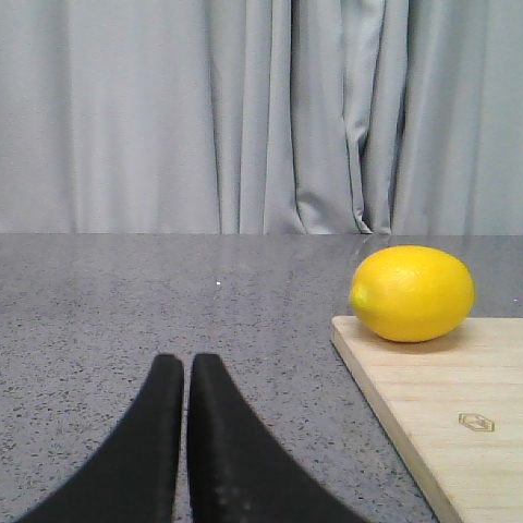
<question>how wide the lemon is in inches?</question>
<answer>3.1 inches.</answer>
